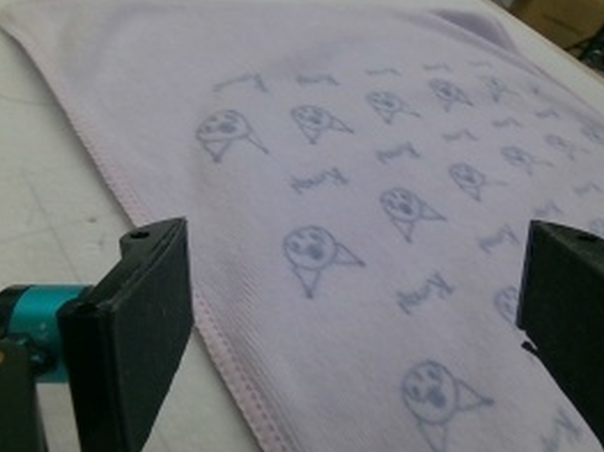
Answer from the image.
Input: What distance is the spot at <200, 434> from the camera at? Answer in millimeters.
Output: 119 millimeters
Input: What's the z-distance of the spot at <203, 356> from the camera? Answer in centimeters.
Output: 13.3 centimeters
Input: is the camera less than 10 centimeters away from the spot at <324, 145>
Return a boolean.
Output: false
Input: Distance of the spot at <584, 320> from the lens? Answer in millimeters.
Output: 83 millimeters
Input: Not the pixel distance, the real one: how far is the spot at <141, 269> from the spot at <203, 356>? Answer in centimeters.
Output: 6.1 centimeters
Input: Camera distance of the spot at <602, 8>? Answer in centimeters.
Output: 240.9 centimeters
